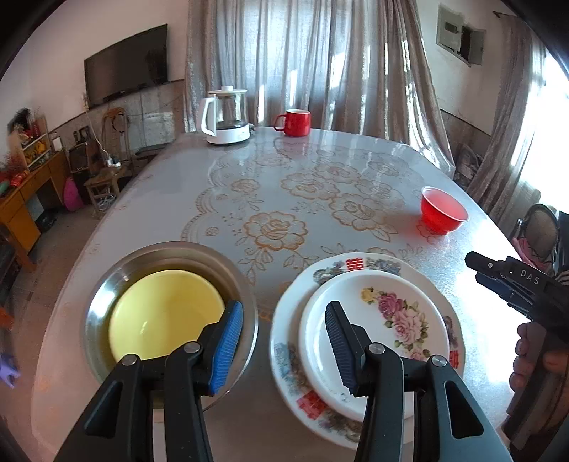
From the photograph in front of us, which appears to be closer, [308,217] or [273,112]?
[308,217]

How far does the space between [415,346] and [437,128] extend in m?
2.07

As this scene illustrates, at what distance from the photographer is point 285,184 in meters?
0.42

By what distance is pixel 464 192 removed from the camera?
0.51 m

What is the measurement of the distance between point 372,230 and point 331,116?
1.66m

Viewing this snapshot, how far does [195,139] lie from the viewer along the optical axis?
627 millimetres

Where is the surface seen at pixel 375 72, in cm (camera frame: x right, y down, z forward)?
(72.5, -138.4, 118.9)

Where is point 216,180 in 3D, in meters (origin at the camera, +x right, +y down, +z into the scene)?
(-0.138, -0.140, 0.421)

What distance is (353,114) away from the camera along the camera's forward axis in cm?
149.4

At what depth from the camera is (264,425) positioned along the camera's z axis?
0.462ft

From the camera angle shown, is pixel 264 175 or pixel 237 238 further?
pixel 264 175

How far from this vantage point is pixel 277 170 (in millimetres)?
458

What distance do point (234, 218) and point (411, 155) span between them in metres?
0.72

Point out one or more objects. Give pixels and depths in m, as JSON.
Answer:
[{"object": "red mug", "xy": [295, 123], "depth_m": 0.620}, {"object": "steel basin", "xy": [107, 302], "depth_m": 0.161}, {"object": "yellow bowl", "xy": [160, 316], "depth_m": 0.197}, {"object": "larger patterned plate", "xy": [285, 341], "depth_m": 0.163}, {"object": "table", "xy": [171, 199], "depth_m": 0.367}]

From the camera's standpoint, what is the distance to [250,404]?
6.06 inches

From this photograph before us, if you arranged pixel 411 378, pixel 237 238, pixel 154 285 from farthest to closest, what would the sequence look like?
pixel 237 238 > pixel 154 285 > pixel 411 378

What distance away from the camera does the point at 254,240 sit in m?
0.30

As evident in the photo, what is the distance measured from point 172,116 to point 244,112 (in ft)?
5.00
